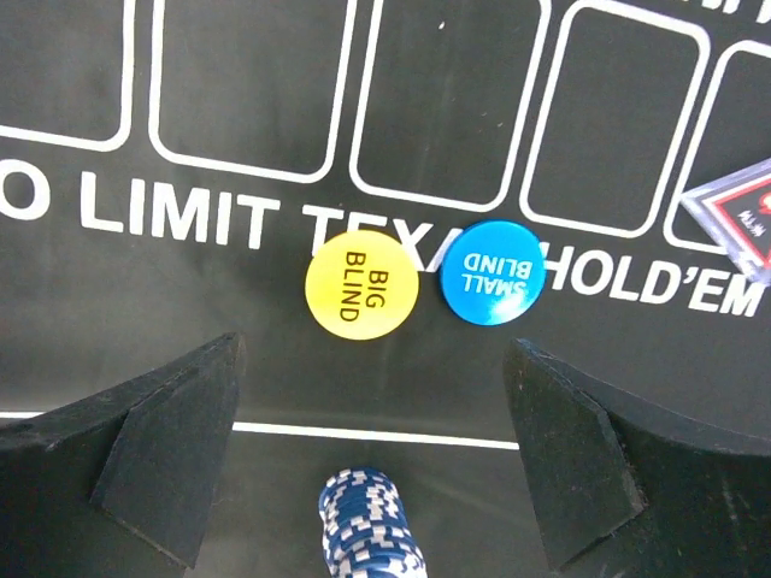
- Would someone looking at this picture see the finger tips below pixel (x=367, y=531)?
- no
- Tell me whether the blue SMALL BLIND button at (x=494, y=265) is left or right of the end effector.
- right
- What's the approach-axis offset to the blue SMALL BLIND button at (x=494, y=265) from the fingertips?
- 66 millimeters
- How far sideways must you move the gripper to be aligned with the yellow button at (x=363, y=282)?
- 6 millimeters left
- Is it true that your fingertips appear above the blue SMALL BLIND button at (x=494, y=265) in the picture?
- no
